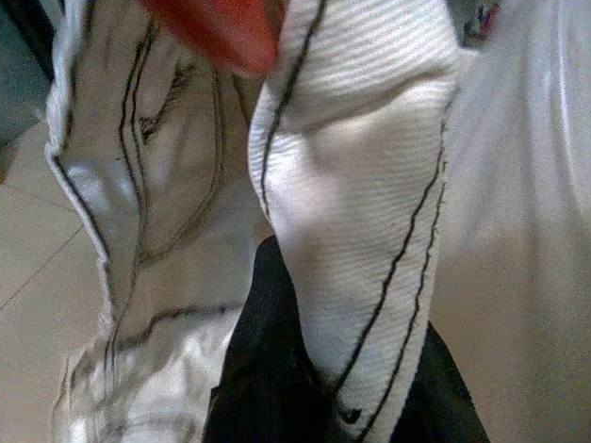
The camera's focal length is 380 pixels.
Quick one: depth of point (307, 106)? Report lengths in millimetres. That's 55 millimetres.
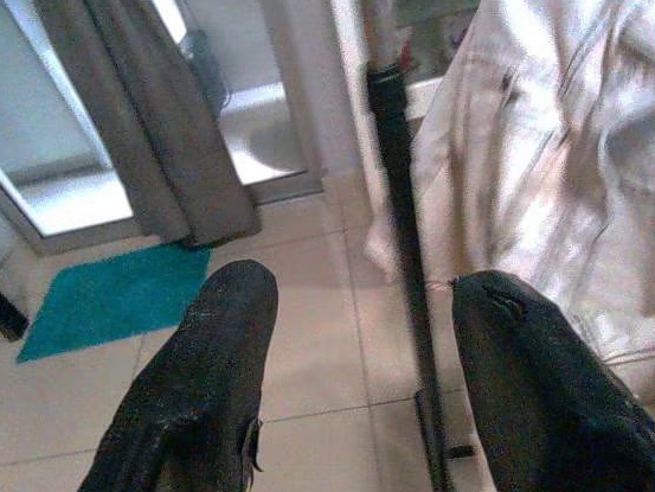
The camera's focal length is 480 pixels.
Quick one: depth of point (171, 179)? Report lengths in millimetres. That's 1139 millimetres.
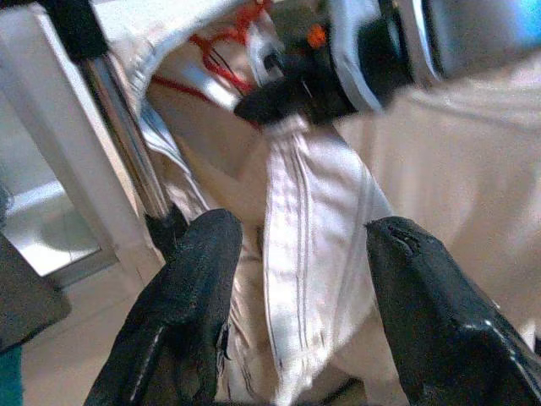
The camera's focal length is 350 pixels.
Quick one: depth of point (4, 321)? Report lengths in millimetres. That's 893 millimetres.
